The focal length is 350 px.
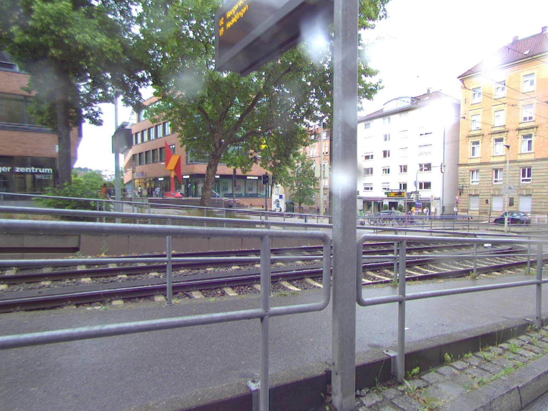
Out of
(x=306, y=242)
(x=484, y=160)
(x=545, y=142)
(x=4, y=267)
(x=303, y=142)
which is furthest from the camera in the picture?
(x=484, y=160)

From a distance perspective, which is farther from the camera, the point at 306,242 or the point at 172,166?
the point at 172,166

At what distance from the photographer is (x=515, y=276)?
7102 millimetres

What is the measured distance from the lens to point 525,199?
4234 cm

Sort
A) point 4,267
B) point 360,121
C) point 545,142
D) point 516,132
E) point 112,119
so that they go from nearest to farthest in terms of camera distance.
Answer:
point 360,121, point 4,267, point 112,119, point 545,142, point 516,132

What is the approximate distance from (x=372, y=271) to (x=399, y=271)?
805mm

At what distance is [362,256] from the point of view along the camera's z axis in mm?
10532

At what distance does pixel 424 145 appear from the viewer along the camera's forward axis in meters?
54.0

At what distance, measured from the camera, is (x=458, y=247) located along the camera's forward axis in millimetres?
13554

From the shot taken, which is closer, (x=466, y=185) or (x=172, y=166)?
(x=172, y=166)

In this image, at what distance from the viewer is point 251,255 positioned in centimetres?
1050

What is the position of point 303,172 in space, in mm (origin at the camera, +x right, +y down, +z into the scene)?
(4319, -4576, 50438)

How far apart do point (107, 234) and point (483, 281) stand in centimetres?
919

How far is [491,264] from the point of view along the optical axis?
9.50 meters

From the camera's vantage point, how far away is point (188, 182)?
1770 inches

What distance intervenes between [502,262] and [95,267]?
10732 mm

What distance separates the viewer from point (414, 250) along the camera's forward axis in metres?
12.3

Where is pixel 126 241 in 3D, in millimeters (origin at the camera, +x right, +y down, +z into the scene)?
(-4173, 995, 9904)

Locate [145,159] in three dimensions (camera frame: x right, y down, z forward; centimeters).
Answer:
(-1966, -673, 5375)

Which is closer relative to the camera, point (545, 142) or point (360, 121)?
point (360, 121)

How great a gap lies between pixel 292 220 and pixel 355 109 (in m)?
2.41

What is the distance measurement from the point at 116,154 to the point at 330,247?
7.85 metres

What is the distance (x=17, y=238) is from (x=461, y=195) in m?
52.3
